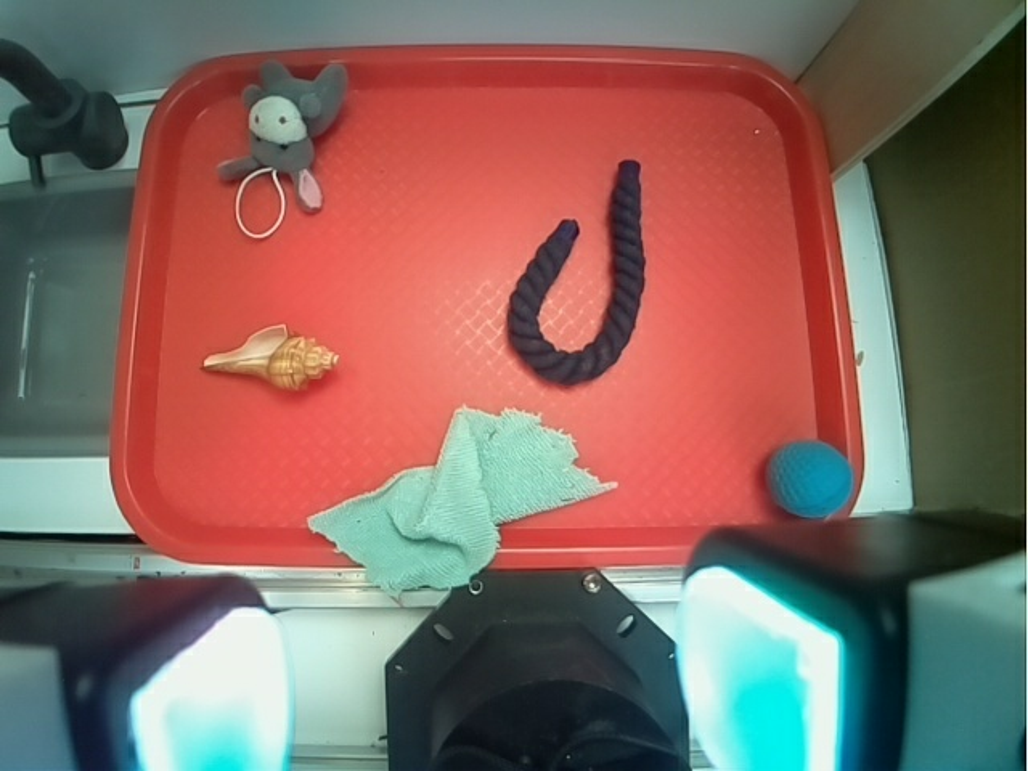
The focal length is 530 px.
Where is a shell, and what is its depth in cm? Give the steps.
Pixel: (273, 358)
Edge pixels: (266, 380), (280, 324)
Apparent size = √((280 - 266)² + (380 - 324)²) = 58 px
Actual size ≈ 3.0 cm
Distance from the camera = focal length × actual size / apparent size = 530 × 3.0 / 58 = 27.4 cm
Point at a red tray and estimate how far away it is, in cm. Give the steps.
Pixel: (482, 98)
Edge pixels: (122, 306), (847, 306)
Apparent size = 847 - 122 = 725 px
Actual size ≈ 39.2 cm
Distance from the camera = focal length × actual size / apparent size = 530 × 39.2 / 725 = 28.7 cm
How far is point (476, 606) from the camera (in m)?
0.256
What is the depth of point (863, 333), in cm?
29.3
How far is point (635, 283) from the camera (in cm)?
28.0
